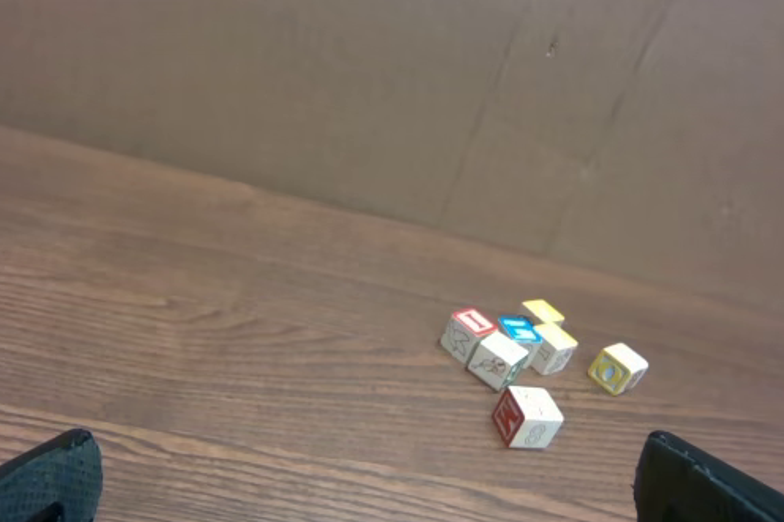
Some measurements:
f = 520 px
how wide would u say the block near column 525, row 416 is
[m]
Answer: 0.046 metres
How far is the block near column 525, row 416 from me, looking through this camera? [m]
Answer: 0.334 metres
